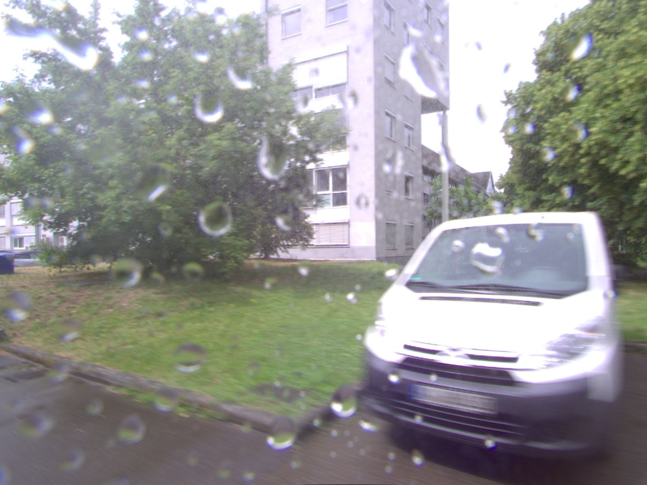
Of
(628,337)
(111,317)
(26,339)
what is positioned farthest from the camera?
(111,317)

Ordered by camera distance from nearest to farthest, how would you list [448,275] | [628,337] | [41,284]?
[448,275]
[628,337]
[41,284]

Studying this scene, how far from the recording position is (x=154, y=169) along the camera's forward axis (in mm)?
7706

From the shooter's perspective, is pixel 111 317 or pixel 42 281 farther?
pixel 42 281

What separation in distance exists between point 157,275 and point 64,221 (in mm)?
2563

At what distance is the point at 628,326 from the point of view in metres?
6.51

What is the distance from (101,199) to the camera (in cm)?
803

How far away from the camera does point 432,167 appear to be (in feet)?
181

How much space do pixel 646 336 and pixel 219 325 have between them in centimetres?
684

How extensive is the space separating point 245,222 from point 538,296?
8037 millimetres

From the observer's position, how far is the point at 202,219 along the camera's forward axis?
11.3 m

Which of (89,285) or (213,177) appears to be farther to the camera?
(213,177)

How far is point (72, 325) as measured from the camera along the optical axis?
701 centimetres

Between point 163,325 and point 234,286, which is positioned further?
point 234,286

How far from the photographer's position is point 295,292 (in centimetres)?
928

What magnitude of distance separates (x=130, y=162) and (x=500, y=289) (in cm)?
722

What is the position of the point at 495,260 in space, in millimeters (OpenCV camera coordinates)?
(2387, 235, 5385)

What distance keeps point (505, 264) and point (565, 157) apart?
11.2m

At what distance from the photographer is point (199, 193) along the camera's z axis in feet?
31.4

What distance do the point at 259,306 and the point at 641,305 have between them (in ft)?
29.8

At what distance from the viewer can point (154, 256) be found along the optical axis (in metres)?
11.2

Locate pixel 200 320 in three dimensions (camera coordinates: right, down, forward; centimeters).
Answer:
(-217, 133, 716)

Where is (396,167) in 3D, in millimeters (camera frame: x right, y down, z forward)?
(4367, -4330, 23572)
